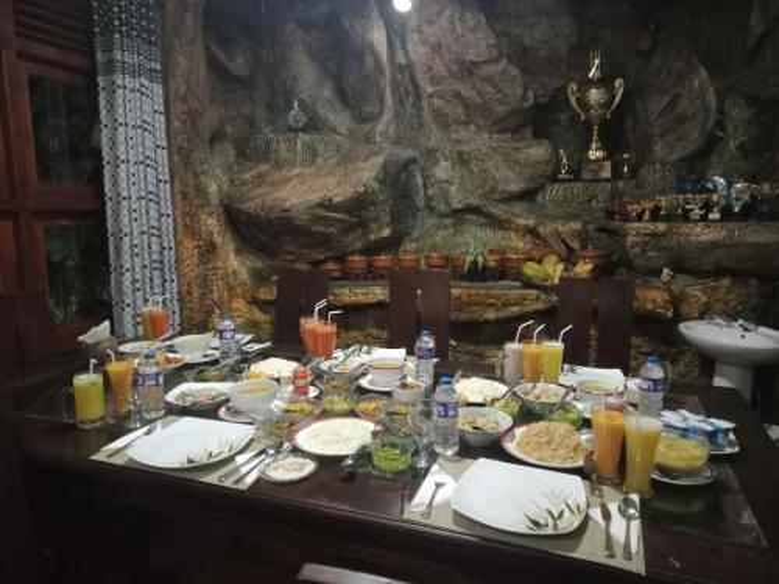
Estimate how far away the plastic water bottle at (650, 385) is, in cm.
141.8
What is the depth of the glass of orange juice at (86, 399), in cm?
151.1
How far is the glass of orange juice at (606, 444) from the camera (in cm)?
118.6
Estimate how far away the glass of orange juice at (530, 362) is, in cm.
173.6
